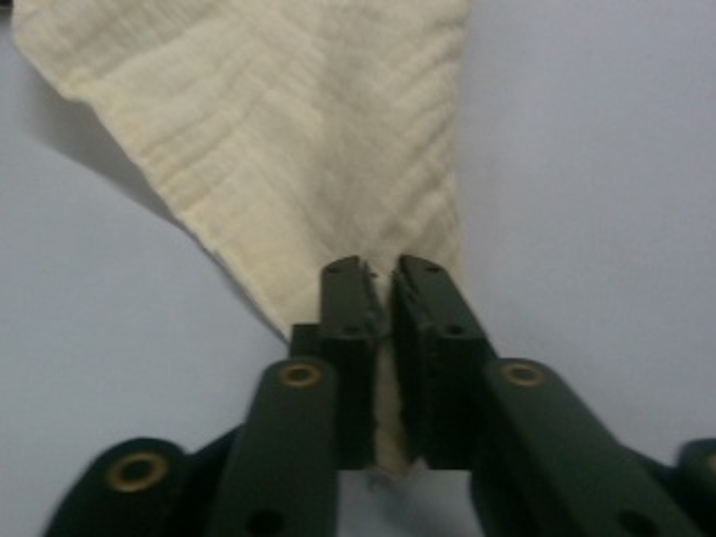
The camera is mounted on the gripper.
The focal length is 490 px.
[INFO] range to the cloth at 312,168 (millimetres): 134
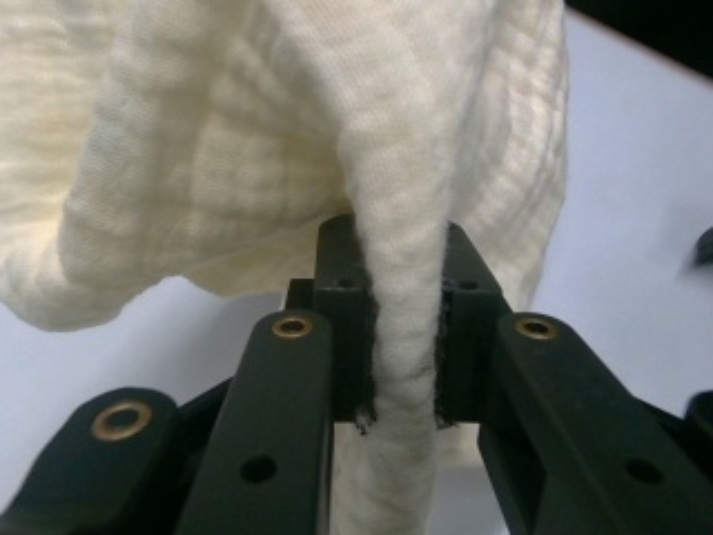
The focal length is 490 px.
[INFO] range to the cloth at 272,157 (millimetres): 100
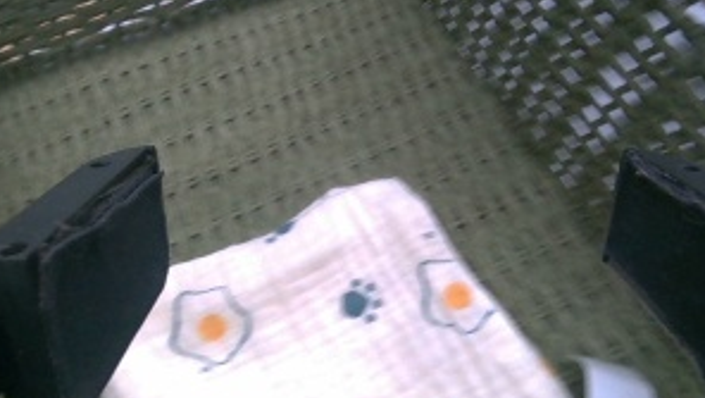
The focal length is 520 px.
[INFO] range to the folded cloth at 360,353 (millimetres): 191
